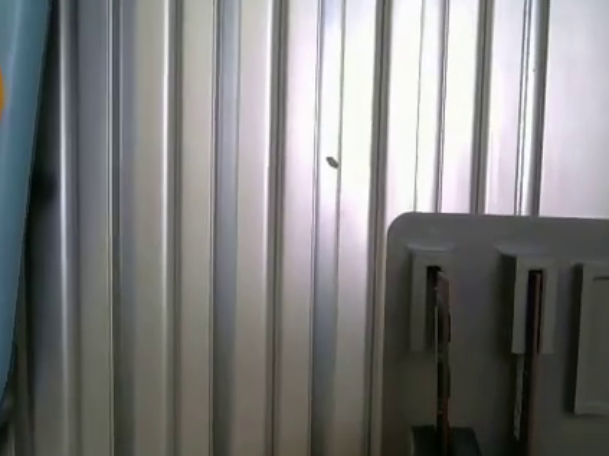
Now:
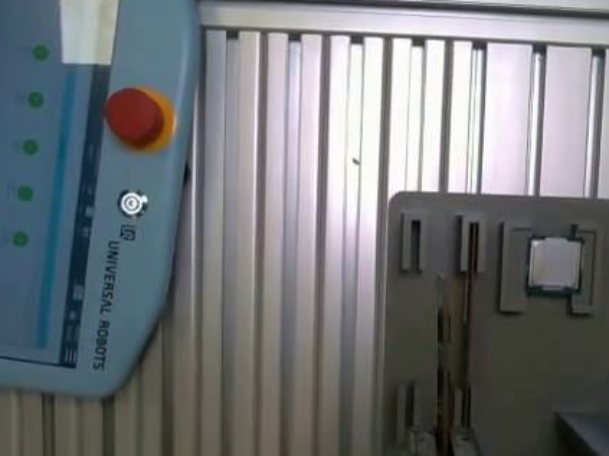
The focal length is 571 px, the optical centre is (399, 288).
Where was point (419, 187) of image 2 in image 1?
[438, 201]
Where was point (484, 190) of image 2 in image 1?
[544, 209]
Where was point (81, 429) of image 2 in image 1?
out of view
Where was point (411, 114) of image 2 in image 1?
[423, 82]
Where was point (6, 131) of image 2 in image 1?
out of view
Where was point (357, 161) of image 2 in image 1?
[335, 162]
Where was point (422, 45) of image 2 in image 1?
out of view
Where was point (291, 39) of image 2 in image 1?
out of view
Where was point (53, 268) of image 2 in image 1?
out of view
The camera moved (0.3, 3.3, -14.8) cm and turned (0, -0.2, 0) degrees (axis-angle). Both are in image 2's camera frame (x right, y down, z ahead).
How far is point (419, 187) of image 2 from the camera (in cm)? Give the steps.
Same point in image 1: (438, 201)
Lens distortion: small
With the camera's turn undone = (438, 201) rotated by (0, 0.2, 0) degrees = (440, 201)
Parallax in x = 440 - 419 = 21 px
Pixels from centre = 440 - 399 = 41 px
Depth = (focal length * move right - pixels from centre * move ahead) / parallax = (571 * 0.3 - 41 * (-14.8)) / 21 = (171.3 - (-606.8)) / 21 = 778.1 / 21 = 37.1 cm
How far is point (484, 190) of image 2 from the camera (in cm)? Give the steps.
Same point in image 1: (544, 209)
Lens distortion: small
With the camera's turn undone = (544, 209) rotated by (0, 0.2, 0) degrees = (546, 209)
Parallax in x = 546 - 484 = 62 px
Pixels from centre = 546 - 399 = 147 px
Depth = (focal length * move right - pixels from centre * move ahead) / parallax = (571 * 0.3 - 147 * (-14.8)) / 62 = (171.3 - (-2175.6)) / 62 = 2346.9 / 62 = 37.9 cm
